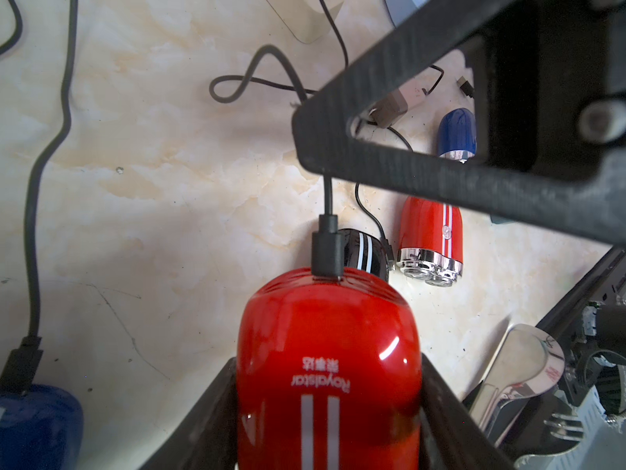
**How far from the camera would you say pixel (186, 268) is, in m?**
Pixel (186, 268) sits about 0.154 metres away.

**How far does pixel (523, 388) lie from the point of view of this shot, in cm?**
Estimated at 21.1 centimetres.

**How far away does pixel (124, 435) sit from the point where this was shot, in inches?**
Somewhere near 5.2 inches.

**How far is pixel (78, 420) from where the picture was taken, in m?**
Maybe 0.116 metres.

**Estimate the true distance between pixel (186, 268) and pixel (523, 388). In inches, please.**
Close to 10.6 inches.

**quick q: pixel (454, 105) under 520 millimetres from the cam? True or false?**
True

